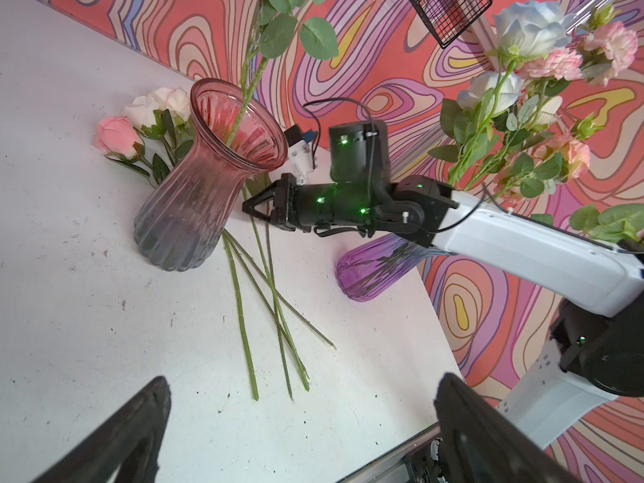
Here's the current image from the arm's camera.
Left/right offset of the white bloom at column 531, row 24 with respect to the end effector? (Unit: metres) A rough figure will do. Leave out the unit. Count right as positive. 0.26
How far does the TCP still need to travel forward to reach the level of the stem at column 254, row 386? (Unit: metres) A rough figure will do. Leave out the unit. 0.18
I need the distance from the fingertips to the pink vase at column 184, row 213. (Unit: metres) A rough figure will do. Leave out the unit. 0.25
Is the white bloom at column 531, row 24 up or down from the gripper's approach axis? up
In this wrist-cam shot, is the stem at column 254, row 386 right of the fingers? no
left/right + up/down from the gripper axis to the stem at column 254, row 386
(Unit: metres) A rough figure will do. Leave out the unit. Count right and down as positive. [-0.06, 0.24]
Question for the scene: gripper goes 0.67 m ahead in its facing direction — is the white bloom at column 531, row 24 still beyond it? no
